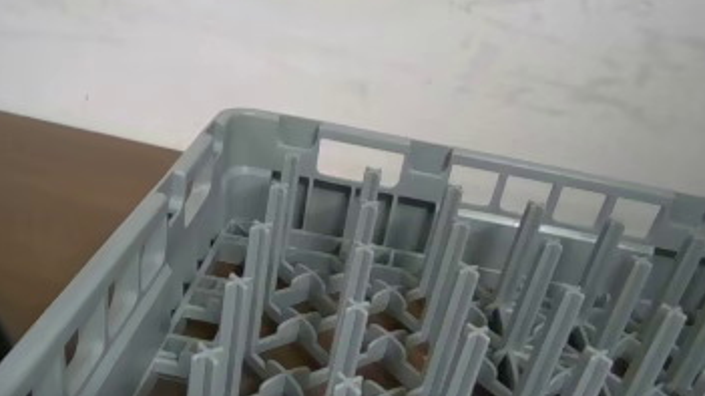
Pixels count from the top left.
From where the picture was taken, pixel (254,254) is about 35.8 cm away.
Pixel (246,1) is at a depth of 58.0 cm.
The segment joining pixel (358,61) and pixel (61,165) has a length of 27.7 cm.
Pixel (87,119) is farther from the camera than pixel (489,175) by 12.3 cm.
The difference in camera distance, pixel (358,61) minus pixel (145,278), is 26.8 cm.
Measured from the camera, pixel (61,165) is 56.3 cm away.
